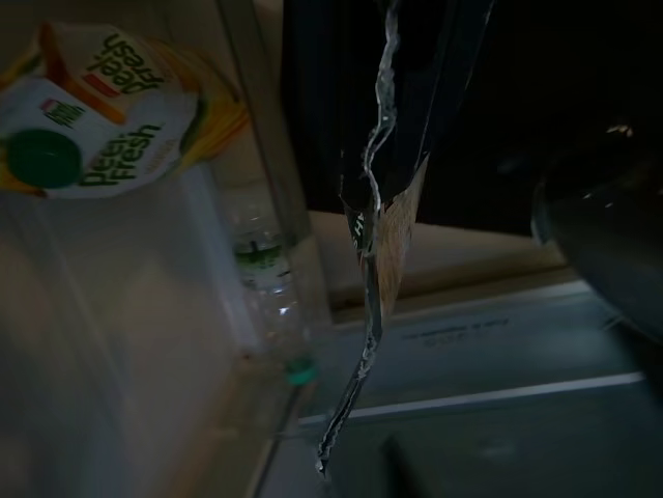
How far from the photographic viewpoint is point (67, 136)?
195 mm

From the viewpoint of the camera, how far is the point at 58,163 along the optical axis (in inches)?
7.75

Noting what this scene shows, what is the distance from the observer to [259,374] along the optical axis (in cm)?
45.0

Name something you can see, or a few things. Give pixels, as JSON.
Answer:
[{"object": "crinkled clear bag", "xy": [378, 223]}, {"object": "small clear bottle", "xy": [264, 276]}]

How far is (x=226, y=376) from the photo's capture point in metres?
0.426

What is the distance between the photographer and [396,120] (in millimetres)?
69

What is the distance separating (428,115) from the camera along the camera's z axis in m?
0.068

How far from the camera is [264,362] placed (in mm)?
460
